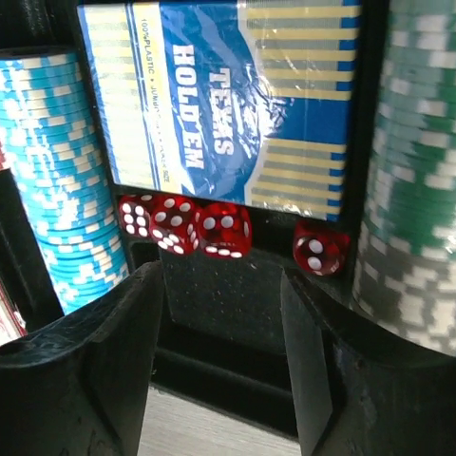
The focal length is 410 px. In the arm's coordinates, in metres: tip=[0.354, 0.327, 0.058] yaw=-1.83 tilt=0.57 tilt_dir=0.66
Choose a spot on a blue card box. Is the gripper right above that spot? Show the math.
Blue card box: at (221, 96)
Spot straight below the gripper: (238, 253)
Gap right in the picture ≈ -0.005 m
Gap up in the picture ≈ 0.061 m
Picture right, in the arm's axes = (cos(yaw), sin(yaw)) = (cos(-1.83), sin(-1.83)) = (-0.256, -0.967)
Picture up, in the arm's axes = (-sin(yaw), cos(yaw)) = (0.967, -0.256)
Move = gap right × picture right + gap up × picture up = -0.005 × (-0.256, -0.967) + 0.061 × (0.967, -0.256) = (0.060, -0.011) m
Target = tip + move = (0.354, 0.327) + (0.060, -0.011) = (0.414, 0.316) m
Length of the move = √(0.060² + (-0.011)²) = 0.061 m
Lined up (within 0.02 m)? 0.061 ≥ 0.02, so no
